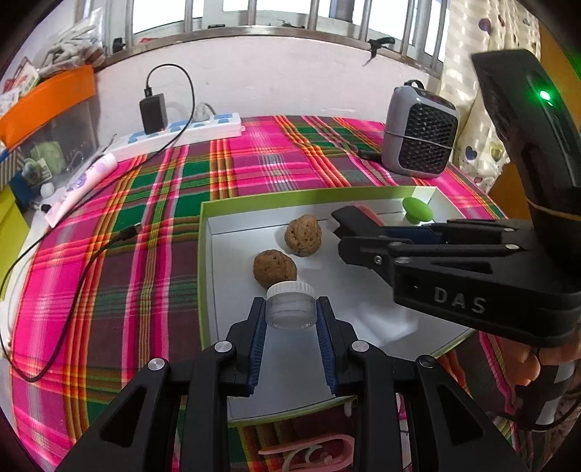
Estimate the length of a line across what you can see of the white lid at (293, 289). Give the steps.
Physical span ~ 2.4 cm
Edges: (267, 290), (314, 289)
Apparent span = sqrt((314 - 267)**2 + (290 - 289)**2) = 47 px
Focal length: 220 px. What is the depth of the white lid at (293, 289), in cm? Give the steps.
Distance from the camera = focal length * physical span / apparent span = 220 * 2.4 / 47 = 11.2 cm
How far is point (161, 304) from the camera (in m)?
0.135
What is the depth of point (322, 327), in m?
0.093
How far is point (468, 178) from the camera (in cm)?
34.1
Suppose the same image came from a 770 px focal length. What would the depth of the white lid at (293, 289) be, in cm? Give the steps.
Distance from the camera = focal length * physical span / apparent span = 770 * 2.4 / 47 = 39.3 cm
